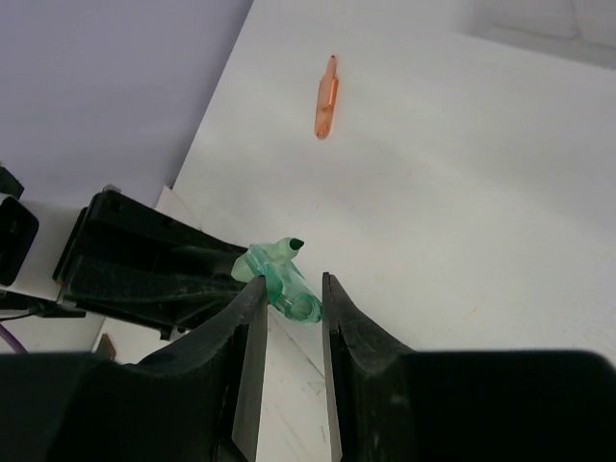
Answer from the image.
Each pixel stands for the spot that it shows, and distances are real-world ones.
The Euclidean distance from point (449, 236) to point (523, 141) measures 0.111 m.
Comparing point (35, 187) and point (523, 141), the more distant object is point (35, 187).
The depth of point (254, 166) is 0.614 m.
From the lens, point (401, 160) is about 0.435 m away.
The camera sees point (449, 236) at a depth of 0.385 m.
